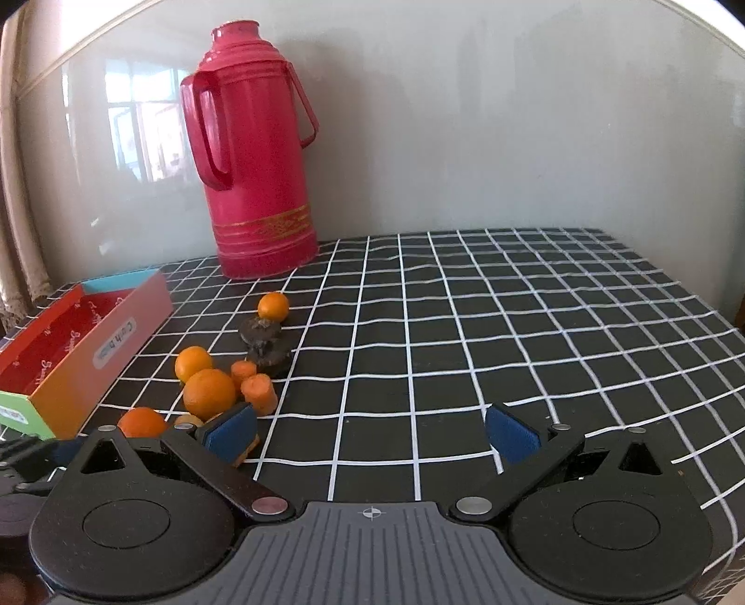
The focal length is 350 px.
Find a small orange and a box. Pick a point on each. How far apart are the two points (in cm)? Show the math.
Small orange: pixel (273, 305), depth ~ 32.7 cm
Box: pixel (86, 316), depth ~ 38.7 cm
Difference in the image plane ~ 32.2 cm
Depth difference = 38.7 - 32.7 = 6.0 cm
Total distance = sqrt(difference in the image plane**2 + depth difference**2) = sqrt(32.2**2 + 6.0**2) = 32.8 cm
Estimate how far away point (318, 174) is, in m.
0.525
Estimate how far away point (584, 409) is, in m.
0.202
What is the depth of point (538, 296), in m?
0.340
